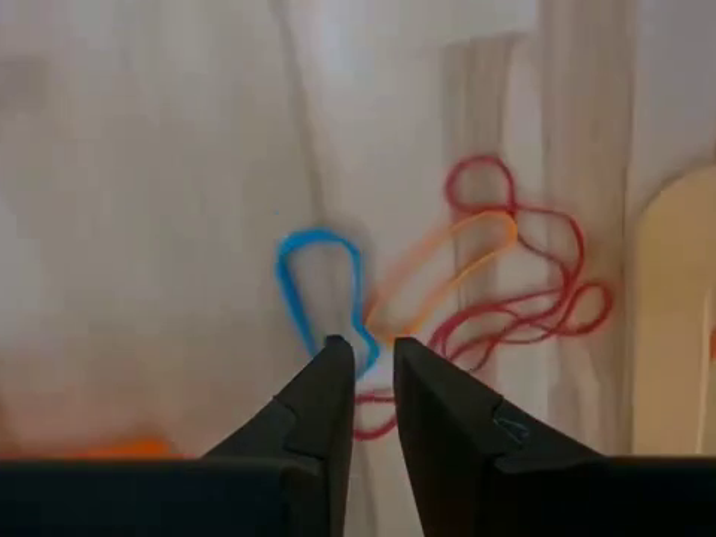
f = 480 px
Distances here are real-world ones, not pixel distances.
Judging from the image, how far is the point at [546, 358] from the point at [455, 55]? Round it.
Roughly 15 centimeters

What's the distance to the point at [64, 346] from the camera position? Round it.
Roughly 19 centimeters

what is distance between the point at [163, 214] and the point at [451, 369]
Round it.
Roughly 13 centimeters

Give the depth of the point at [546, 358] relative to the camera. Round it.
Roughly 24 centimeters

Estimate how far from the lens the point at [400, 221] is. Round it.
Roughly 20 centimeters

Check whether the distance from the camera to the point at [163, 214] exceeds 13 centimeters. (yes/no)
Yes

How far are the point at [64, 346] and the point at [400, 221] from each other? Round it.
Roughly 14 centimeters

